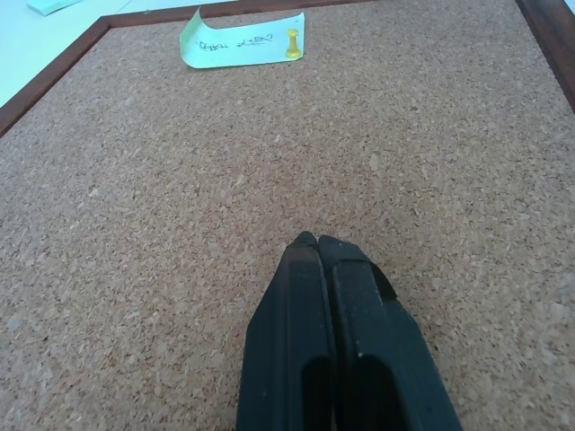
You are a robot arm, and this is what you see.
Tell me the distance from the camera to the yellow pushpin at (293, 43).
19 cm.
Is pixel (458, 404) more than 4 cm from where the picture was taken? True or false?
True.
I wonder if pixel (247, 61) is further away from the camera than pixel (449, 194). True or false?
True.
